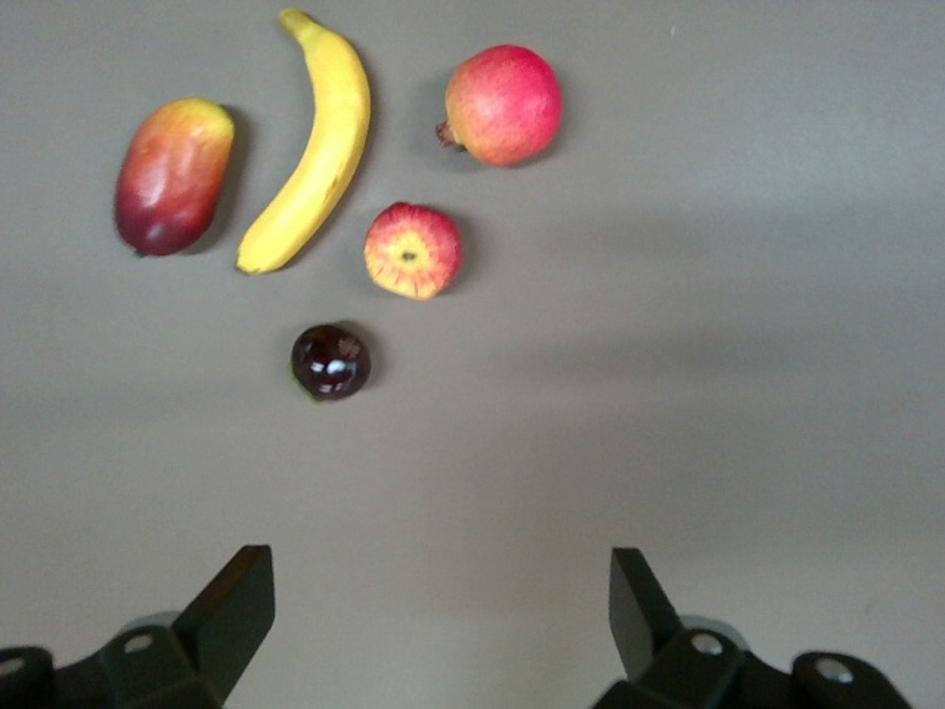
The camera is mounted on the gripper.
Operator: What lateral and vertical jog brings the TCP onto the line toward the banana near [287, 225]? Roughly is fine. Don't use digits.
Robot: left five inches, then up five inches
Operator: Tell me the along-axis distance from the gripper's tips to the banana. Roughly is fine. Don't use digits.
Robot: ten inches
